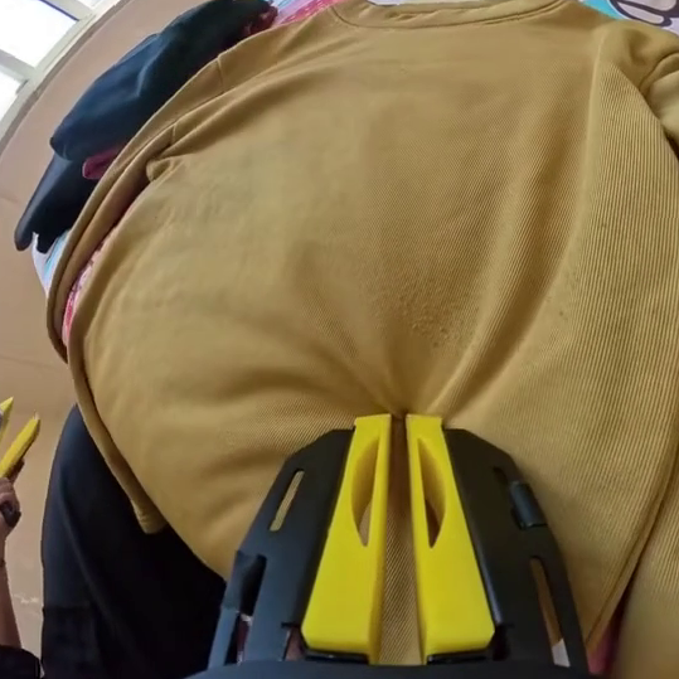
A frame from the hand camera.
> What's the camera's distance to the spot at <125, 437>? Use centimetres.
Its depth is about 24.6 centimetres.
> Work out how far the spot at <202, 378> is from the camera's viewpoint. Use centimetres.
20.6 centimetres from the camera.
> Tell me the distance from the camera to the spot at <233, 488>. Use centimetres.
Looks like 17.4 centimetres.
> Determine whether the spot at <284, 544> is positioned farther from the camera than the spot at <246, 302>. Reply YES or NO.
NO
> Is the separation between the spot at <184, 416> and the camera under 47 centimetres? Reply YES or NO.
YES
